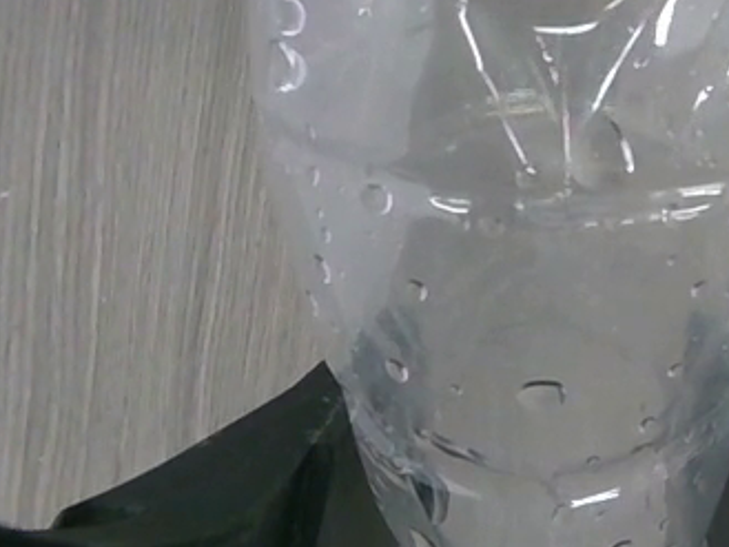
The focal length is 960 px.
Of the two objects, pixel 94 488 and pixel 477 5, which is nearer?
pixel 477 5

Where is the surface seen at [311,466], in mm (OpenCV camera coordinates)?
(-4, 17, 90)

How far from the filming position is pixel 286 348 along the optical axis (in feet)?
0.98

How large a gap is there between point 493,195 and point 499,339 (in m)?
0.01

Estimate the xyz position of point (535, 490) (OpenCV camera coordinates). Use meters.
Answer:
(0.015, 0.018, 0.082)

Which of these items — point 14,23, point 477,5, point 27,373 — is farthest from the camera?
point 27,373

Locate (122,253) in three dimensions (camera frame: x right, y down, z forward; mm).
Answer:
(-70, -7, 308)

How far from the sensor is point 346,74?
73 millimetres

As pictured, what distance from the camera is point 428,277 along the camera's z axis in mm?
74

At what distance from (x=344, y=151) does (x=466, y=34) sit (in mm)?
13

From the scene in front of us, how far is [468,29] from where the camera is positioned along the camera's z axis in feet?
0.22

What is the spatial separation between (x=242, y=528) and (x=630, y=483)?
3.3cm

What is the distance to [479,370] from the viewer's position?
3.02 inches

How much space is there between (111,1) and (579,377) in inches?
9.79

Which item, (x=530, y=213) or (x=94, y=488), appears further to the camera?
(x=94, y=488)

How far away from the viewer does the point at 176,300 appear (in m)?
0.31

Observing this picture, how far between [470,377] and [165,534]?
0.081 feet

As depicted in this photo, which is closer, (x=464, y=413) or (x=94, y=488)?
(x=464, y=413)

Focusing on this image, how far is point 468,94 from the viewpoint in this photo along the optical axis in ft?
0.23

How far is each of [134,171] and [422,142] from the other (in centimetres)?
24.1

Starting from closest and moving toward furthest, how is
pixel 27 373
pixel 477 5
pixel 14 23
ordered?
pixel 477 5 → pixel 14 23 → pixel 27 373

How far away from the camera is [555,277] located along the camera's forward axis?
0.07 meters

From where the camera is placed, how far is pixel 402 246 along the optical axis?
0.244 feet
